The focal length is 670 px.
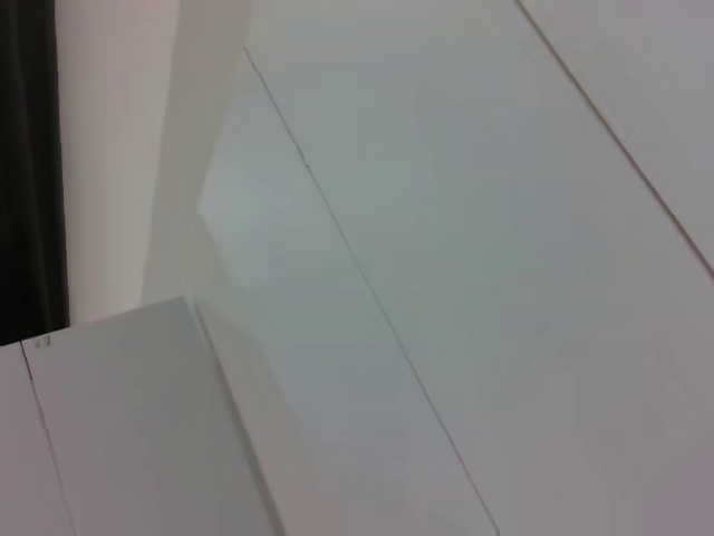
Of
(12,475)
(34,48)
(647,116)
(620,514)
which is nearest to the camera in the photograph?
(647,116)

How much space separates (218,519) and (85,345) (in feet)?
1.55

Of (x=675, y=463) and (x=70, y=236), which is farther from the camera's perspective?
(x=70, y=236)

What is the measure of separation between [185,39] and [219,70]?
0.14m

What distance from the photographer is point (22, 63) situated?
2.27 metres

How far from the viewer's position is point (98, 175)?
196.6cm

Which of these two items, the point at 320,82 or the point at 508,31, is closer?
the point at 508,31

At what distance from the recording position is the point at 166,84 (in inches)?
49.53

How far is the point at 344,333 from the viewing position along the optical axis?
0.87 m

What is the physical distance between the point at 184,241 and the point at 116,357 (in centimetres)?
30.1

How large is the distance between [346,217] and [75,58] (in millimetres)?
1433

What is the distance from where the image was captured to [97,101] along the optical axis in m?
1.78

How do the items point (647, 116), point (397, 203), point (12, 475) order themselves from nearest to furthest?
point (647, 116) < point (397, 203) < point (12, 475)

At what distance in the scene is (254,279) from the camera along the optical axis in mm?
1100

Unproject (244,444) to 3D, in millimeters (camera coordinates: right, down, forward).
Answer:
(-249, 364, 1414)

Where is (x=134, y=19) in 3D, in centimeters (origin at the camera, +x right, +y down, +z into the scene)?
(-45.3, -49.4, 134.3)

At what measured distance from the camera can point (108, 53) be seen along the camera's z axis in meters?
1.56

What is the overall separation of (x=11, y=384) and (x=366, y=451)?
34.56 inches

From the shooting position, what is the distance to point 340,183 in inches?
31.04

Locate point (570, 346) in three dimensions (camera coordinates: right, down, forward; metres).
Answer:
(0.166, 0.061, 0.546)

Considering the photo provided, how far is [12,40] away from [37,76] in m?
0.14

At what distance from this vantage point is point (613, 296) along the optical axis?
500 mm
